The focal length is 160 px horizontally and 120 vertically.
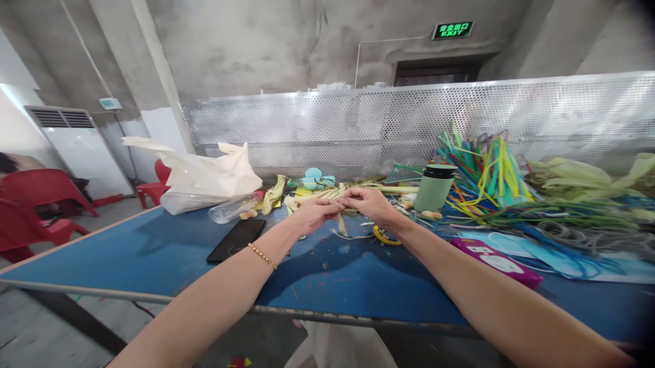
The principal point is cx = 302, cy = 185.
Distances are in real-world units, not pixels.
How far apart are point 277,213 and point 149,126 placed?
2912 mm

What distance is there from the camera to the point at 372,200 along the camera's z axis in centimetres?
29.0

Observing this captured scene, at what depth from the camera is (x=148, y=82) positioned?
5.863 feet

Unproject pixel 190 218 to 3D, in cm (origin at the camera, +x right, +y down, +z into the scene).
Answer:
(-34.9, 13.8, 49.5)

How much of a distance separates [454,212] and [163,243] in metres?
0.795

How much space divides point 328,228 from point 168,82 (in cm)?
281.8

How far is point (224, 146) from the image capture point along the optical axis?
1.318 ft

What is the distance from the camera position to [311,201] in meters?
0.333

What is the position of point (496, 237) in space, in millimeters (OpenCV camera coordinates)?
(409, 146, 334)

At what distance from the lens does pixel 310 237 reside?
0.374 metres

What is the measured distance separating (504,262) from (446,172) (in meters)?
0.274

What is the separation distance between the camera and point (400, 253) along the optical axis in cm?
31.4

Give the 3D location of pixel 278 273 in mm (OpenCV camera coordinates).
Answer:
(-43, 202, 275)

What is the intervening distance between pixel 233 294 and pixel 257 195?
0.404 m

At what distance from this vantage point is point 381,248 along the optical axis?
0.333m

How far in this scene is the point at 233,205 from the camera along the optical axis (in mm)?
513

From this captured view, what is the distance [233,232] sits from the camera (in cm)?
41.7

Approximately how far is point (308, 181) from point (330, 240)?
0.380 m
